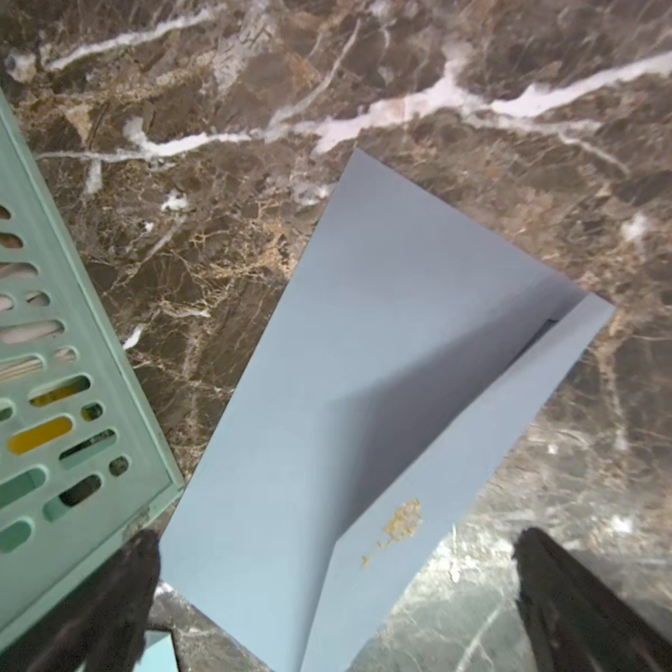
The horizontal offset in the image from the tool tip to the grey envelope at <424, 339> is 3.4 centimetres to the right.
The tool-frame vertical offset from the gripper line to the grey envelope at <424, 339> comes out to 2.0 centimetres up.
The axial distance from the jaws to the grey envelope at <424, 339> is 7.2 centimetres.
